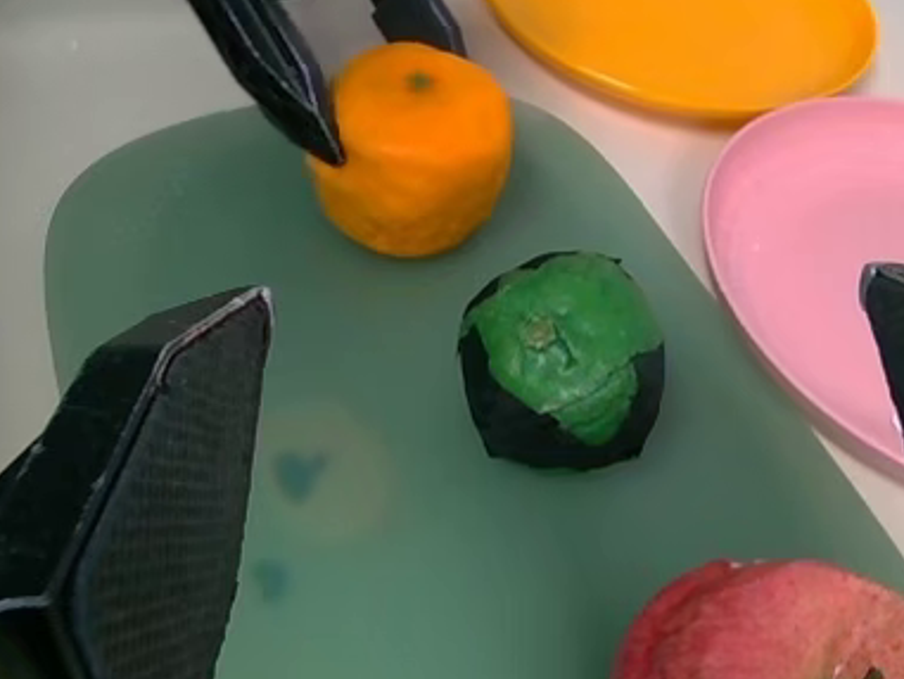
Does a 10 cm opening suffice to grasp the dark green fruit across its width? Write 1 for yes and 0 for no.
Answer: 1
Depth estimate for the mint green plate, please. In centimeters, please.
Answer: 24 cm.
